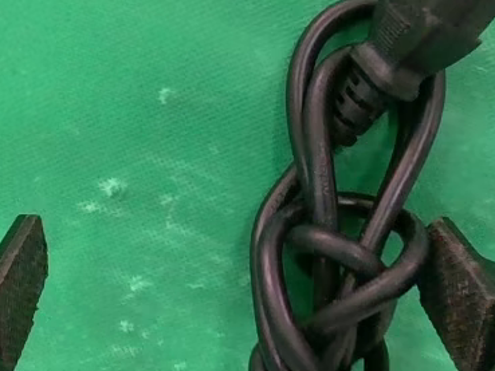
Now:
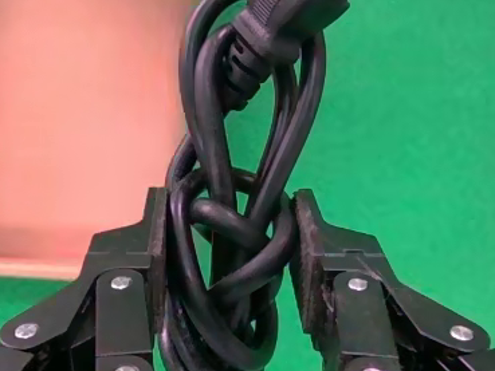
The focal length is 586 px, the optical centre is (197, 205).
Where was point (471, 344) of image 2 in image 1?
on the gripper
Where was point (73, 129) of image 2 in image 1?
out of view
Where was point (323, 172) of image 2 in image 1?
out of view
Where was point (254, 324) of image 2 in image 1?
on the gripper
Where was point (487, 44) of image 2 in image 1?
out of view
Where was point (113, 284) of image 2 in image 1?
on the gripper
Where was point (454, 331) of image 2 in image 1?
on the gripper
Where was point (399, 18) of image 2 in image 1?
out of view
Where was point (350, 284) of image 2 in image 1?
on the gripper
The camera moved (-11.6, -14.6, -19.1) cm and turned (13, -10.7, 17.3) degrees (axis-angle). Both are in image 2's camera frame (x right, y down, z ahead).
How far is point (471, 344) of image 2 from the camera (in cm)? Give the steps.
In image 1: it moves with the camera, so can't triangulate
Depth by eye ~ 10.5 cm
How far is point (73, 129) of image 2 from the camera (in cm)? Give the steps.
In image 1: out of view, so can't triangulate
Depth by eye ~ 41.4 cm
